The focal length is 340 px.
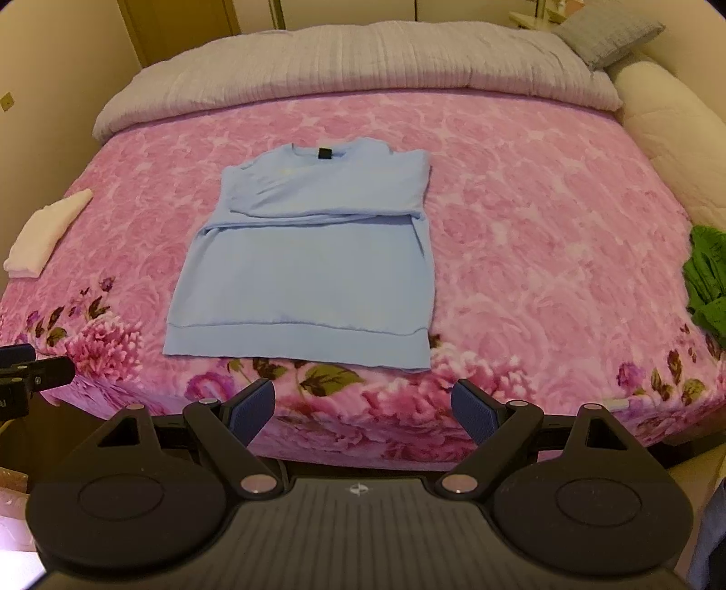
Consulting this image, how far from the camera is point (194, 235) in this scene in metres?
0.619

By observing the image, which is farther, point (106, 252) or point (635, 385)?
point (106, 252)

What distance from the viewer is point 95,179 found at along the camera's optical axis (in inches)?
32.43

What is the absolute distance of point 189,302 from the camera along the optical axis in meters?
0.520

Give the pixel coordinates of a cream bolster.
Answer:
[676, 127]

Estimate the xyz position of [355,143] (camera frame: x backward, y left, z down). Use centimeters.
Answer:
(-71.3, 1.5, -37.1)

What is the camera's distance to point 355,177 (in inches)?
25.40

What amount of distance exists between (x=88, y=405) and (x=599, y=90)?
173.7 cm

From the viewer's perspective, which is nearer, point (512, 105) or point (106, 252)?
point (106, 252)

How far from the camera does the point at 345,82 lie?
0.859m

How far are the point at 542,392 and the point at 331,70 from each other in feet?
3.283

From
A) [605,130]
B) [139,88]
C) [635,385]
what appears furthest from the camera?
[139,88]

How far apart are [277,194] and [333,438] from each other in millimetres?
463

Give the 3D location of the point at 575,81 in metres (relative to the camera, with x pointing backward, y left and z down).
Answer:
(-0.742, -0.684, -0.718)

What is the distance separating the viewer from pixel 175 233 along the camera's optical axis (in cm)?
63.1

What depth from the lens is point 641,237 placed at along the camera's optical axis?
529 millimetres

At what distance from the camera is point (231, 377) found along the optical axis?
45.3 centimetres

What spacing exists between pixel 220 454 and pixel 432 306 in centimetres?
43.6
